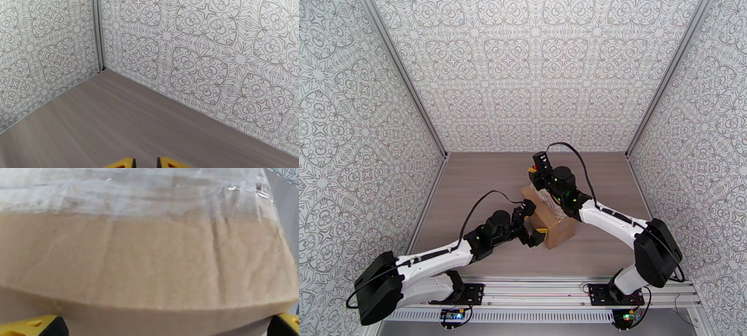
In the wrist view, the vertical jog that puts the tool tip in line with the box at (118, 264) is 0.023 m up.
The TCP must translate sideways to align with the box at (118, 264), by 0.021 m left.
